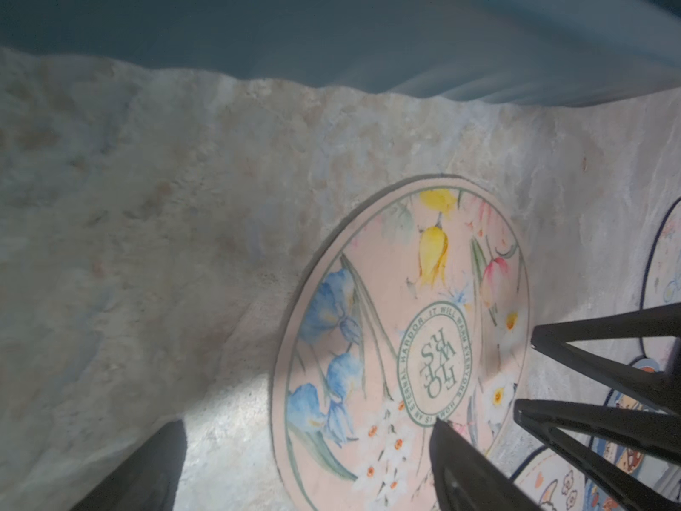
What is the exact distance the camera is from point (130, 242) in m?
0.07

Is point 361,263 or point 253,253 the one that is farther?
point 361,263

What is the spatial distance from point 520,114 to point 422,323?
11.8 cm

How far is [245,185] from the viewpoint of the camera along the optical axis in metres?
0.09

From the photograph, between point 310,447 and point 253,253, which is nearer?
point 253,253

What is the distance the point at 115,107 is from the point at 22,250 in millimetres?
41

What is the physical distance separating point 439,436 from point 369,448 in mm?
60

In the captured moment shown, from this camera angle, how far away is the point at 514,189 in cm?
17.1

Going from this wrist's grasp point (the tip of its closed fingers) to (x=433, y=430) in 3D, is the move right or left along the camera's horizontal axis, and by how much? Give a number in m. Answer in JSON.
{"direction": "right", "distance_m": 0.041}

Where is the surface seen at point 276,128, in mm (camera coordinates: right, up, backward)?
(-22, 39, -95)

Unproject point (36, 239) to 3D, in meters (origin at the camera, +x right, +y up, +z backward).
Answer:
(-0.077, 0.004, -0.064)

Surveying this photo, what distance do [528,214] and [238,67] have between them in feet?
0.57

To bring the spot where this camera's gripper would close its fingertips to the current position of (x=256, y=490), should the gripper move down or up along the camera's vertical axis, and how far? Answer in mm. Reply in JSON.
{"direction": "down", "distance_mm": 32}

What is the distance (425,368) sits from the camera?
0.15 meters

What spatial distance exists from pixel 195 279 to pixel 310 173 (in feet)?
0.17

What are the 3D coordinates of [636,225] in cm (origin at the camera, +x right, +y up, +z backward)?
(25.1, 2.4, -27.2)

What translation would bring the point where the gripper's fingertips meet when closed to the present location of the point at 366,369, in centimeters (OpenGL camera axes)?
(2.1, 0.5, -3.5)

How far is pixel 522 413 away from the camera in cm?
18.2

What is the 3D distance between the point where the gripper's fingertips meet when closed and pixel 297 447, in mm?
29

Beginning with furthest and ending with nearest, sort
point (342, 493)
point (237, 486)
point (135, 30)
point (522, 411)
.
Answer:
point (522, 411) → point (342, 493) → point (237, 486) → point (135, 30)

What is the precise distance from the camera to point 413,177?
13.0 centimetres

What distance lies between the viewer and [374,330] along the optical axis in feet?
0.42

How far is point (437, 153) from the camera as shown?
0.14 metres

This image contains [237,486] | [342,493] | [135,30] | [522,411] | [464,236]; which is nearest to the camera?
[135,30]

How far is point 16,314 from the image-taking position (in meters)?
0.06

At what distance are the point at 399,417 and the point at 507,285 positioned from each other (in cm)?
9.7

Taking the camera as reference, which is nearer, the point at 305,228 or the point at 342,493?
the point at 305,228
